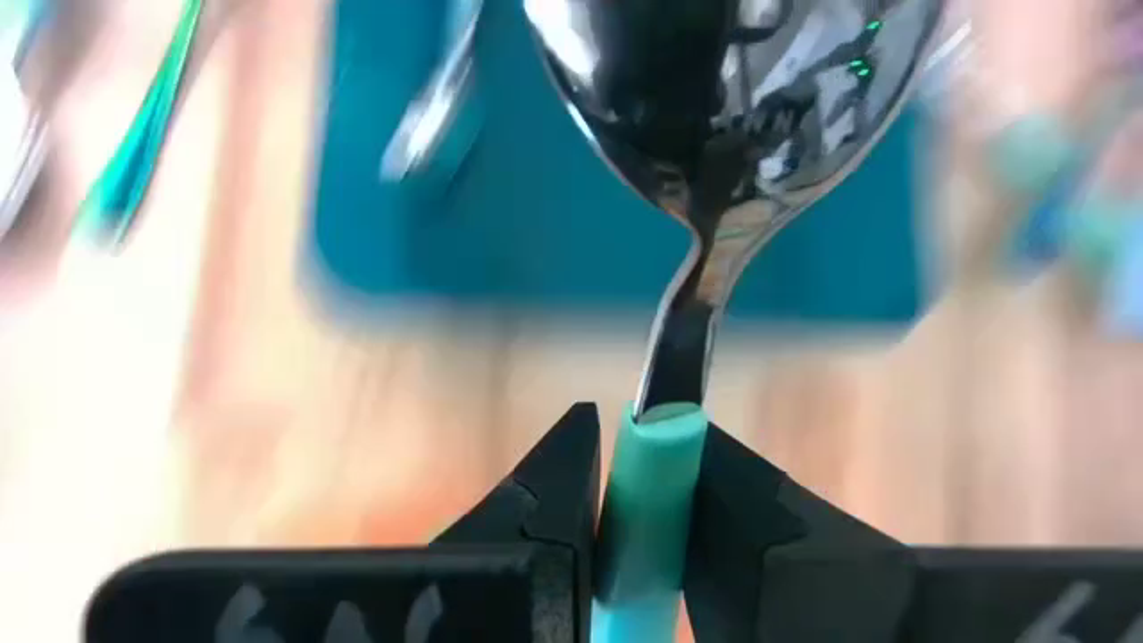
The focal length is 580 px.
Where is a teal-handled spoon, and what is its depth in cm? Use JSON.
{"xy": [109, 211], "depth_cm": 21.5}
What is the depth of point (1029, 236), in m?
0.25
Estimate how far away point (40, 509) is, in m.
0.20
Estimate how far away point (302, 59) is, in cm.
22.8
